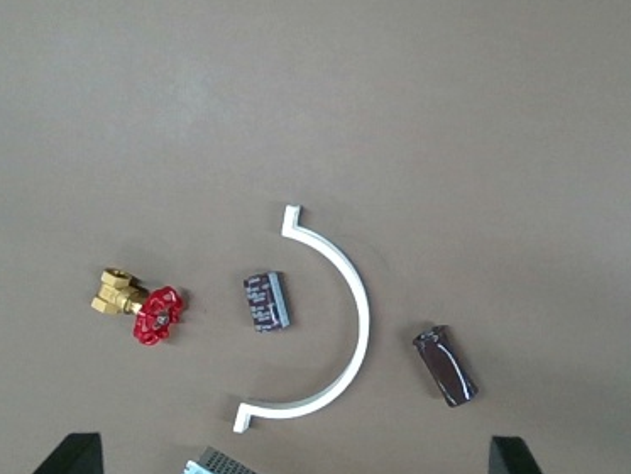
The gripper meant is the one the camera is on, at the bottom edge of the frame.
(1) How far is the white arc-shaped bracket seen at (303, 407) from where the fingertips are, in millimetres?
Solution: approx 392 mm
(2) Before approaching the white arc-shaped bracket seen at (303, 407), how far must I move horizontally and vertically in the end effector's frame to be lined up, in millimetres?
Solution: 18 mm to the left and 123 mm down
